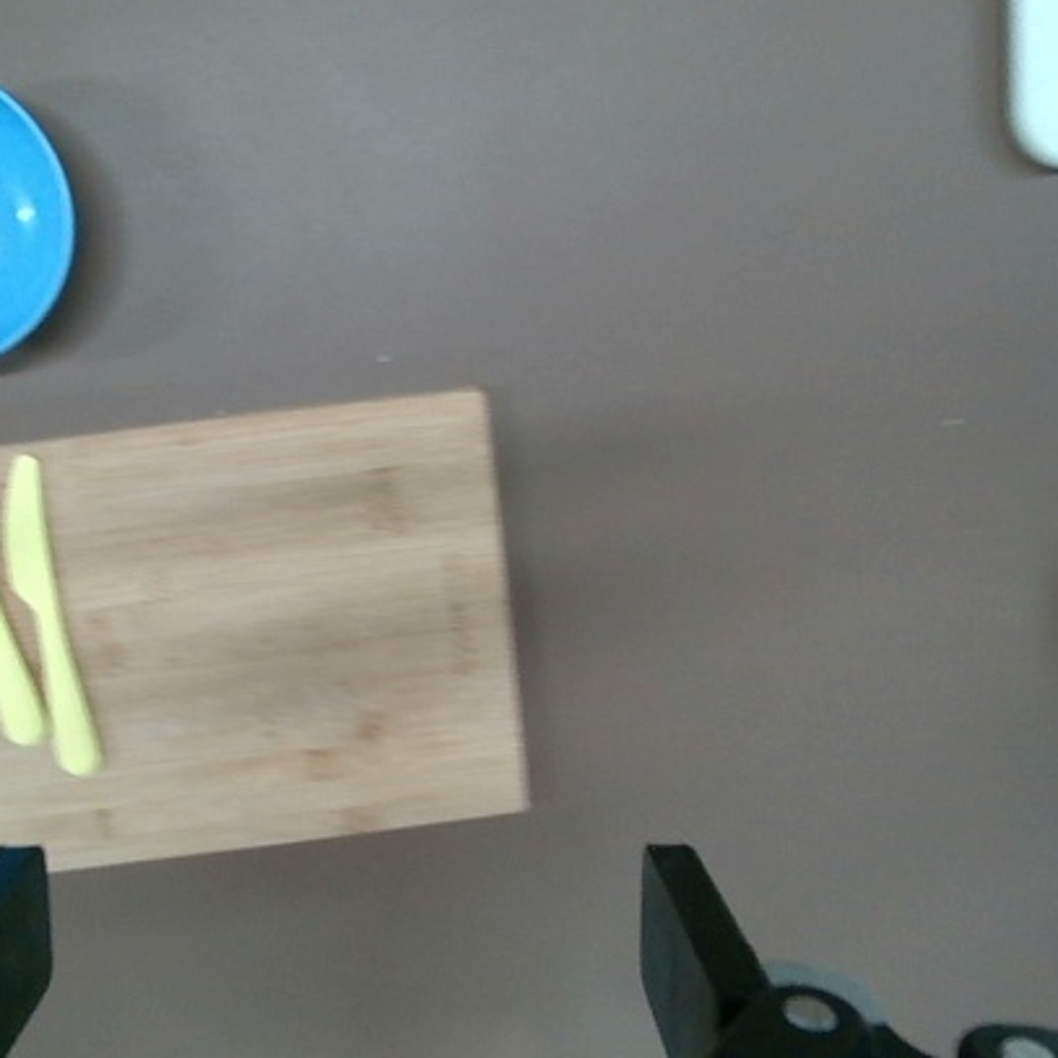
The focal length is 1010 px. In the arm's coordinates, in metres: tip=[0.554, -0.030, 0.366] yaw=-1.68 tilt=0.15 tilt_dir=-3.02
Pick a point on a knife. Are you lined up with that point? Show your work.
Knife: at (29, 567)
Going straight down, the gripper lands at: (365, 443)
Gap right in the image ~ -0.174 m
Gap up in the image ~ -0.059 m
Image right, in the arm's axes = (cos(yaw), sin(yaw)) = (cos(-1.68), sin(-1.68)) = (-0.109, -0.994)
Image up, in the arm's axes = (-sin(yaw), cos(yaw)) = (0.994, -0.109)
Move = gap right * image right + gap up * image up = -0.174 * (-0.109, -0.994) + (-0.059) * (0.994, -0.109) = (-0.040, 0.179) m
Goal = tip + move = (0.554, -0.030) + (-0.040, 0.179) = (0.514, 0.149) m
Length of the move = sqrt((-0.040)**2 + 0.179**2) = 0.183 m
Lined up (within 0.02 m)? 0.183 >= 0.02, so no
